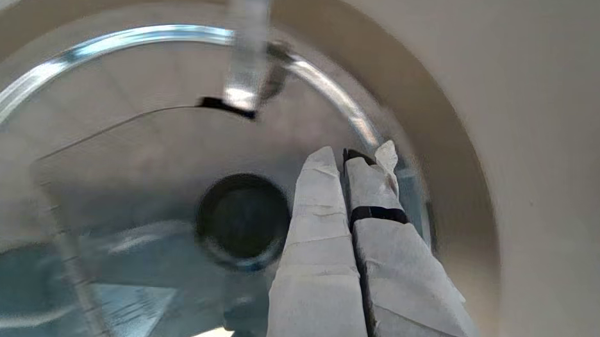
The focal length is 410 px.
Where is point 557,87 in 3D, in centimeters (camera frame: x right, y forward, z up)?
(14.5, 22.9, 4.6)

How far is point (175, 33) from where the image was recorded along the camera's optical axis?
0.22 metres

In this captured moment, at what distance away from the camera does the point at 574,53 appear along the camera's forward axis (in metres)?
0.23

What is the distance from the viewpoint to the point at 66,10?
215mm

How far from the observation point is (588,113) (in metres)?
0.23

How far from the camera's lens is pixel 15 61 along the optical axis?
0.21 m

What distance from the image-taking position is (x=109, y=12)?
216 mm

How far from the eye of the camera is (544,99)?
228 millimetres

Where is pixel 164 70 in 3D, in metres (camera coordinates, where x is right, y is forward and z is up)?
(-0.071, 0.219, 0.051)

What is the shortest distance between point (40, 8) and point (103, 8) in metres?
0.03

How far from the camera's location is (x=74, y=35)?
0.697ft

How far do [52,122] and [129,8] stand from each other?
0.07 metres

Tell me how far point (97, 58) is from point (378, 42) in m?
0.15

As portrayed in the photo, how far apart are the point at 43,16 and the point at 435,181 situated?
0.22 meters

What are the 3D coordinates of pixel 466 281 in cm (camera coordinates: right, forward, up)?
(8.7, 21.1, -5.9)

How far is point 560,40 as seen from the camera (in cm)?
23.4

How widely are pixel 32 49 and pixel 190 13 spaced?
80 millimetres

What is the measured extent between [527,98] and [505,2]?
58mm
